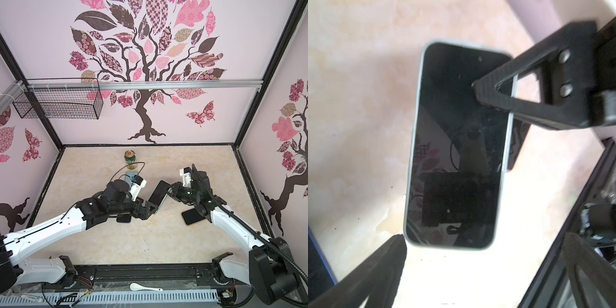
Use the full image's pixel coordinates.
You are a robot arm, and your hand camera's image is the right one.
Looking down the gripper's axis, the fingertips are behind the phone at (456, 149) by 6 centimetres.
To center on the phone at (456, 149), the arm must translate left.
